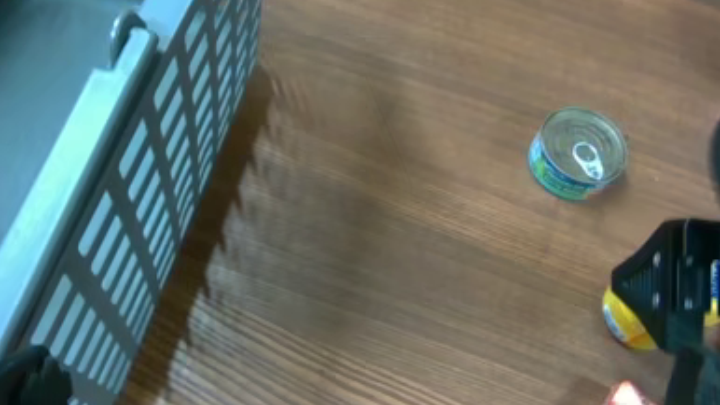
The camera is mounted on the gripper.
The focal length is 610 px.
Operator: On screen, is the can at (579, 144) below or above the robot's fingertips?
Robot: above
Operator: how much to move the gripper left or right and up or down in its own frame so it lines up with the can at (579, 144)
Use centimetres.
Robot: 17.7 right; 13.6 down
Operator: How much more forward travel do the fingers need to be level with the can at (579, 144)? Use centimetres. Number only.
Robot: 39.0
